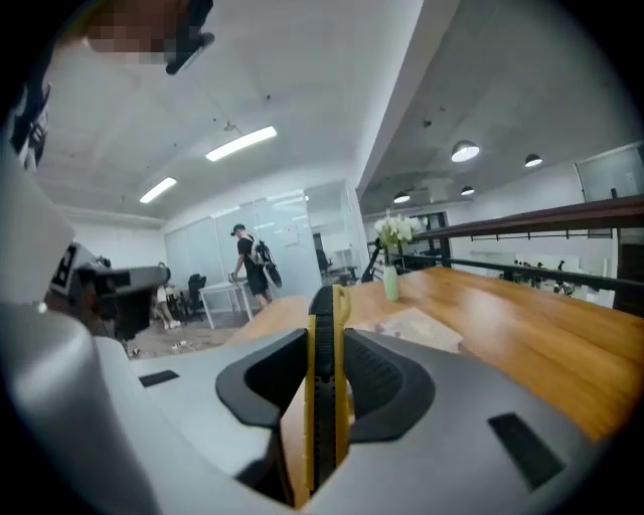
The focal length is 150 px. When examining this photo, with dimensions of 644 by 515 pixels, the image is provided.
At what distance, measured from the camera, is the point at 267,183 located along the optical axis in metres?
3.14

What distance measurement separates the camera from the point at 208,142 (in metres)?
2.13

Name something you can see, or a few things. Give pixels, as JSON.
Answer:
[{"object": "single yellow utility knife", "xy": [325, 393]}]

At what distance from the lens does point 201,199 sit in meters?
3.25

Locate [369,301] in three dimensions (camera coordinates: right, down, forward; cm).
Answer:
(19.4, 18.9, 61.3)

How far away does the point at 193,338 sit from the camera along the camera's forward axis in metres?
2.17

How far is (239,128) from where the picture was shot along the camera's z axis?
215.9 cm

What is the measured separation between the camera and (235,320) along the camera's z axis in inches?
114.99

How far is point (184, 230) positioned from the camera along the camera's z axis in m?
3.36

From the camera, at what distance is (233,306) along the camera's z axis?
3346 mm

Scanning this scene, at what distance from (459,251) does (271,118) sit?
870.8 cm

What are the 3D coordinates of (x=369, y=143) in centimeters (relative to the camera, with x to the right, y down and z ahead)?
(59.8, -147.7, 166.9)

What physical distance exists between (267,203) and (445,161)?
235.74 inches

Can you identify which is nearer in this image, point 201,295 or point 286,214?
point 201,295

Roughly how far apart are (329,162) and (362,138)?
1.24 metres

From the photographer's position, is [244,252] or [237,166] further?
[237,166]

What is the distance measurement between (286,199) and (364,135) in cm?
202.5

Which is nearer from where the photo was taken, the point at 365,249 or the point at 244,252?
the point at 244,252
